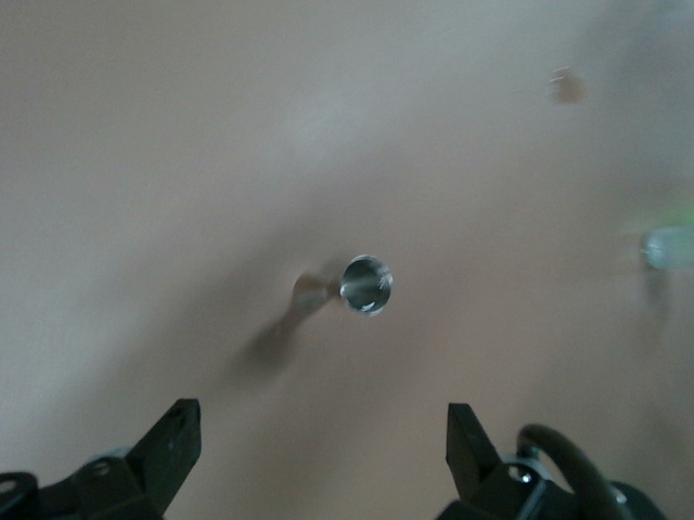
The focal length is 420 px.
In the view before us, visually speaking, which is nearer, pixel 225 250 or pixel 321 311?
pixel 225 250

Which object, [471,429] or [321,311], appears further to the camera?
[321,311]

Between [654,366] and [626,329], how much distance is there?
0.101 meters

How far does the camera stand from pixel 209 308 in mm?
401

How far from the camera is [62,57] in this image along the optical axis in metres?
0.362

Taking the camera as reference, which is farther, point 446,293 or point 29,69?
point 446,293

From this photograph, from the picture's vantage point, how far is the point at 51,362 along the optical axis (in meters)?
0.341

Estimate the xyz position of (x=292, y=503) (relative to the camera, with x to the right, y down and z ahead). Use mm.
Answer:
(-59, 242, 422)

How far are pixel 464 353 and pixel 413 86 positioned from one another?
349 millimetres

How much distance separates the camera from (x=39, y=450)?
13.12 inches

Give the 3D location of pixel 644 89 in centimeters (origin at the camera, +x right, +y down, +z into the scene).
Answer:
(55.8, -33.3, 79.1)

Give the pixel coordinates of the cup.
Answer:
(368, 284)

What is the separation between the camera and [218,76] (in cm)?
42.3

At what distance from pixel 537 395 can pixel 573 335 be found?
117mm

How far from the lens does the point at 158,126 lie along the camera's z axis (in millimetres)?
394

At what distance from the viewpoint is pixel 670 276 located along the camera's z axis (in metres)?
0.776

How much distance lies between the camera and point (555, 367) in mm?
614

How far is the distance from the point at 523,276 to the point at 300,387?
35.7 centimetres
